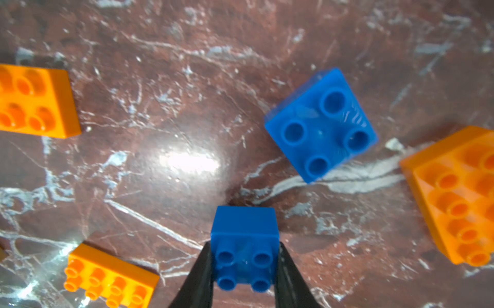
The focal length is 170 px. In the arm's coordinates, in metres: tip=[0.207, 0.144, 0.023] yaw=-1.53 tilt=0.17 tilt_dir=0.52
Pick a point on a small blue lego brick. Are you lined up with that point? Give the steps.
Small blue lego brick: at (244, 226)
Where the gripper would land: (244, 249)
Offset right in the picture ≈ 0.000 m
Offset up in the picture ≈ 0.019 m
Picture right, in the arm's axes = (cos(yaw), sin(yaw)) = (cos(-1.53), sin(-1.53)) = (0.041, -0.999)
Picture up, in the arm's axes = (-sin(yaw), cos(yaw)) = (0.999, 0.041)
Move = offset right × picture right + offset up × picture up = 0.000 × (0.041, -0.999) + 0.019 × (0.999, 0.041) = (0.019, 0.001) m
Goal = tip + move = (0.207, 0.144) + (0.019, 0.001) = (0.226, 0.145) m
Distance to move = √(0.019² + 0.001²) = 0.019 m
Lined up (within 0.02 m)? 0.019 < 0.02, so yes
